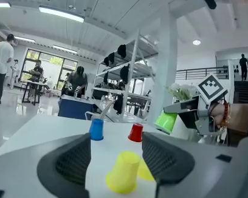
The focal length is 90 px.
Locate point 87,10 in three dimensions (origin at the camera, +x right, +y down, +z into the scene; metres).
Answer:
(-0.900, -2.245, 1.587)

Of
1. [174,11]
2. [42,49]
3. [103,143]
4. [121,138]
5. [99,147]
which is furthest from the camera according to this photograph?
[42,49]

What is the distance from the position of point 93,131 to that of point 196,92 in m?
0.460

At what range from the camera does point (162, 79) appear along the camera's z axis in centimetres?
127.0

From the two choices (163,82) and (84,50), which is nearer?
(163,82)

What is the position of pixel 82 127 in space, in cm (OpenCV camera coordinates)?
(-20.5, 14.9, 42.5)

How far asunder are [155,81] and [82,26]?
2.923m

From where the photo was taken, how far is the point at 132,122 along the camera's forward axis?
1363 millimetres

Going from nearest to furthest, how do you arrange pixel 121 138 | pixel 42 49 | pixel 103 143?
pixel 103 143 < pixel 121 138 < pixel 42 49

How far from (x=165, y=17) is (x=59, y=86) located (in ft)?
15.928

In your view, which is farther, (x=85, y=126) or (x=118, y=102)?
(x=118, y=102)

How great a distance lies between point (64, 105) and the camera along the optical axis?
1553 millimetres

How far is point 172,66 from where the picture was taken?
127.7cm

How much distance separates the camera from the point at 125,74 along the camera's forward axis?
3.922 ft

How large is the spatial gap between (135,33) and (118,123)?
8.215 feet

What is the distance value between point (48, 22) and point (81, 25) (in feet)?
4.324

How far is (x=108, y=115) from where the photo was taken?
4.817 ft

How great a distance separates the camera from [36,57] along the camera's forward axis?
10.543ft

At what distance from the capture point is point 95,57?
4369 millimetres

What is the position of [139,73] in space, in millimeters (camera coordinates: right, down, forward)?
(284, -479, 1660)

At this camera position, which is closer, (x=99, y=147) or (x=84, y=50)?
(x=99, y=147)

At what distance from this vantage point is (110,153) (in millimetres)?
295

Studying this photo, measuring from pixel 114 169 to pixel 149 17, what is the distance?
2591mm
